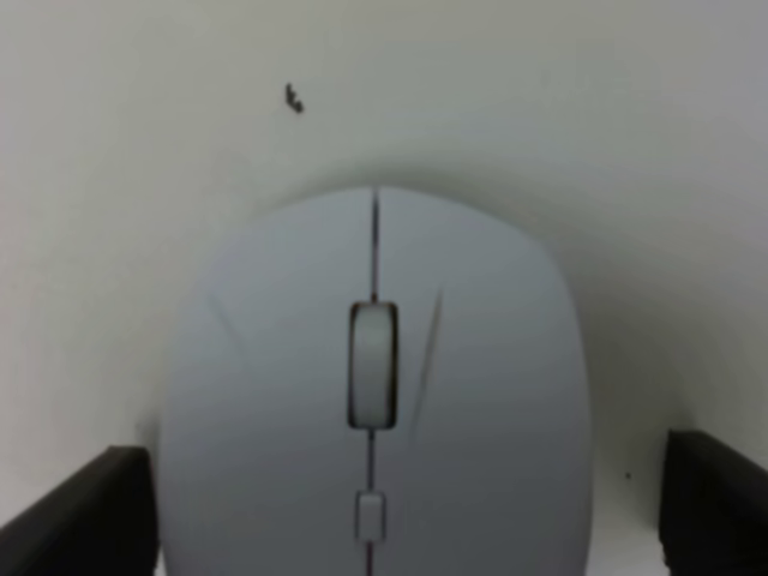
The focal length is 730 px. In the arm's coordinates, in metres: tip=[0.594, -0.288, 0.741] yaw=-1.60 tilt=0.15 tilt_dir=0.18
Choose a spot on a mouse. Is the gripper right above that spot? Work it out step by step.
Mouse: at (375, 397)
Spot straight below the gripper: (401, 471)
Gap right in the image ≈ -0.005 m
Gap up in the image ≈ 0.020 m
Image right, in the arm's axes = (cos(yaw), sin(yaw)) = (cos(-1.60), sin(-1.60)) = (-0.029, -1.000)
Image up, in the arm's axes = (-sin(yaw), cos(yaw)) = (1.000, -0.029)
Move = gap right · image right + gap up · image up = -0.005 · (-0.029, -1.000) + 0.020 · (1.000, -0.029) = (0.020, 0.004) m
New position = tip + move = (0.594, -0.288) + (0.020, 0.004) = (0.614, -0.284) m
Distance to move = √(0.020² + 0.004²) = 0.02040 m
Lined up (within 0.02 m)? 0.02040 ≥ 0.02, so no
